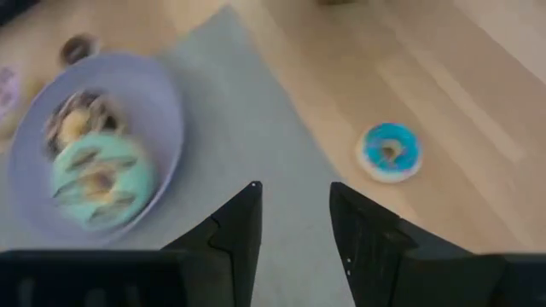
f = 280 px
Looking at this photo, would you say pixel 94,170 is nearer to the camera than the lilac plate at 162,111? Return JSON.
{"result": true}
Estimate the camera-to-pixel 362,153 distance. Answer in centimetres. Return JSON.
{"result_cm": 22.7}
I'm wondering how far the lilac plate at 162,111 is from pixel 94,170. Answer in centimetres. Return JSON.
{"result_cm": 8.6}
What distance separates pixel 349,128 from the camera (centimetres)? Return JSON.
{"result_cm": 24.2}
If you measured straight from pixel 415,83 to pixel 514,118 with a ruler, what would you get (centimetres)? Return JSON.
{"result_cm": 7.7}
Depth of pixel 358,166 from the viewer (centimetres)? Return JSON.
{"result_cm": 23.2}
